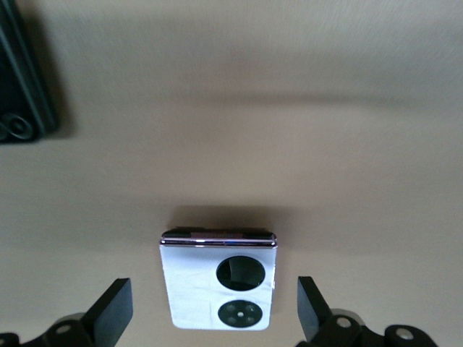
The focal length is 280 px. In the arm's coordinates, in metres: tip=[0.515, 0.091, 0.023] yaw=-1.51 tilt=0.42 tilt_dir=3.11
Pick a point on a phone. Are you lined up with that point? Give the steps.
Phone: at (219, 270)
Spot straight below the gripper: (218, 262)
Error right in the image: about 0.001 m
Error up in the image: about -0.008 m
Image right, in the arm's axes = (cos(yaw), sin(yaw)) = (cos(-1.51), sin(-1.51)) = (0.061, -0.998)
Image up, in the arm's axes = (-sin(yaw), cos(yaw)) = (0.998, 0.061)
Move = error right * image right + error up * image up = 0.001 * (0.061, -0.998) + (-0.008) * (0.998, 0.061) = (-0.008, -0.001) m
New position = tip + move = (0.515, 0.091) + (-0.008, -0.001) = (0.507, 0.090) m
Length of the move = sqrt((-0.008)^2 + (-0.001)^2) = 0.008 m
Lined up (within 0.02 m)? 0.008 < 0.02, so yes
